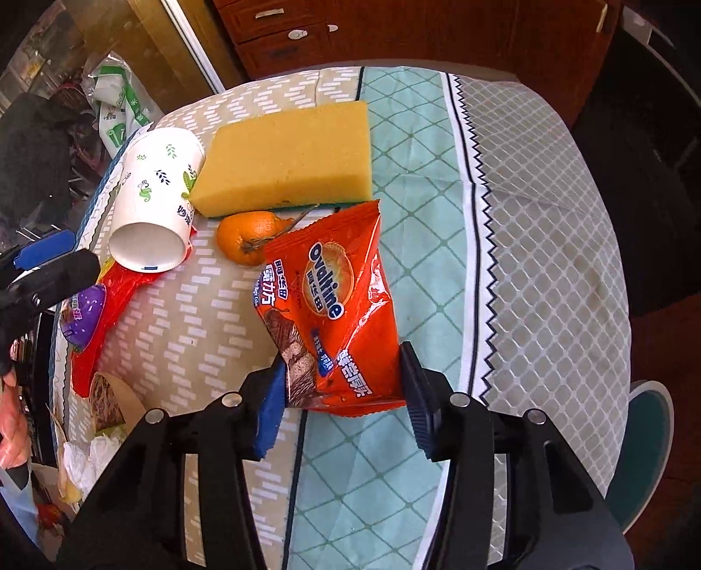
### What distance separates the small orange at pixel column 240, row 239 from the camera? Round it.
Roughly 6in.

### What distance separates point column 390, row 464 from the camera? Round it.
Roughly 4in.

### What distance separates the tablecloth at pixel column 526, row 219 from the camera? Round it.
Roughly 6in.

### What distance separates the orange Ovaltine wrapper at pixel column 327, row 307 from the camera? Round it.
Roughly 4in.

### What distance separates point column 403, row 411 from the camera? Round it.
Roughly 5in.

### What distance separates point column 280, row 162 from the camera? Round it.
Roughly 5in.

